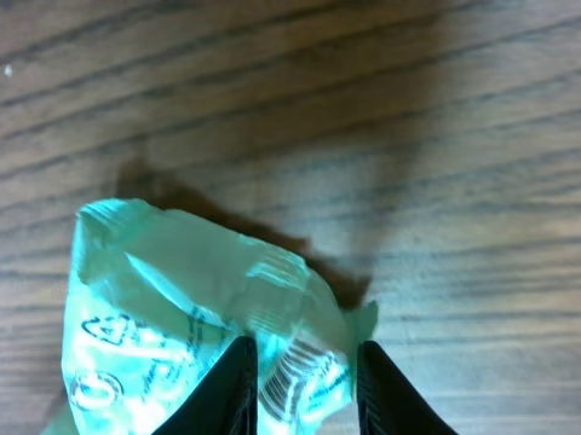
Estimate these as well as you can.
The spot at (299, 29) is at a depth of 3 inches.
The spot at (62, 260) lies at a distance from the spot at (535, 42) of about 5 inches.
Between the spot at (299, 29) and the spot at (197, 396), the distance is 3 inches.
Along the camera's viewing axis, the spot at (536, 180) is 3 inches out.
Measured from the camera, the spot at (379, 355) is 3 inches away.
